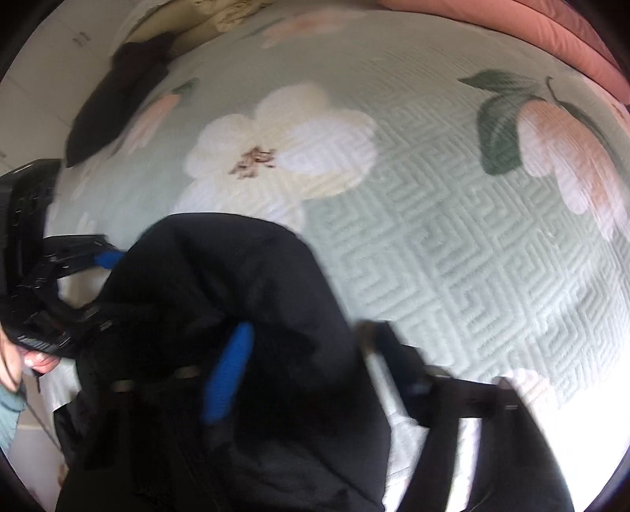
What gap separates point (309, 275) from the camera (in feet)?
0.46

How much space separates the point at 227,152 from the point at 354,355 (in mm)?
193

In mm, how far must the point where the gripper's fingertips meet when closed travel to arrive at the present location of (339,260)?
39

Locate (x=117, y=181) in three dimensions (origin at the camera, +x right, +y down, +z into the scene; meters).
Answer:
(-0.303, -0.120, 0.264)

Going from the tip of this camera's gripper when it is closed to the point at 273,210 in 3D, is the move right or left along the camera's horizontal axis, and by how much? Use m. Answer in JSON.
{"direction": "left", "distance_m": 0.029}

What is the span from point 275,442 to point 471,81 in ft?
1.11

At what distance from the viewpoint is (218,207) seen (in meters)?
0.17

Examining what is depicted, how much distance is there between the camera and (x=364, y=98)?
0.563 ft

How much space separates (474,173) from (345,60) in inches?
7.59

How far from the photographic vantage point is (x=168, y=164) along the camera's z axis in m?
0.22

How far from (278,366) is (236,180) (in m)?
0.14

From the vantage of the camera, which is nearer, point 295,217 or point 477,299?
point 477,299

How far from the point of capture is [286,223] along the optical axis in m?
0.15

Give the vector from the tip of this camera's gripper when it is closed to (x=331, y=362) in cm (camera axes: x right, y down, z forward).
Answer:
(0.8, 1.9, -0.8)

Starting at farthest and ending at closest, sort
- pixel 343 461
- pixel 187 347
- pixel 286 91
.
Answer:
pixel 286 91
pixel 187 347
pixel 343 461

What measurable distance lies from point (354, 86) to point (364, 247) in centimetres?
16.1

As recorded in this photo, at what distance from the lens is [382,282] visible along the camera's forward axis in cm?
12.7

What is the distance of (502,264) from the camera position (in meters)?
0.11

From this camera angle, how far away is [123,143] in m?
0.32

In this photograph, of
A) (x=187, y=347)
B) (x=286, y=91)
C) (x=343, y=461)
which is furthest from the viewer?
(x=286, y=91)

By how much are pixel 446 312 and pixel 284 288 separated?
0.301ft

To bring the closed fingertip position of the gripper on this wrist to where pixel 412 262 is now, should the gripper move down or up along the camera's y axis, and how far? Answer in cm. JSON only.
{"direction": "up", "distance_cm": 3.5}

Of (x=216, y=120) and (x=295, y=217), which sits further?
(x=216, y=120)

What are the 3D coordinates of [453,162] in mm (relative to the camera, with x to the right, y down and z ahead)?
(95, -67, 135)

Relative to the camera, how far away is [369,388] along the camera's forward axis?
11.7 cm

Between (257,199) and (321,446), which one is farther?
(257,199)

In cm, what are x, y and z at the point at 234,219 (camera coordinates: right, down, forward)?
(-5.8, -3.0, 16.7)
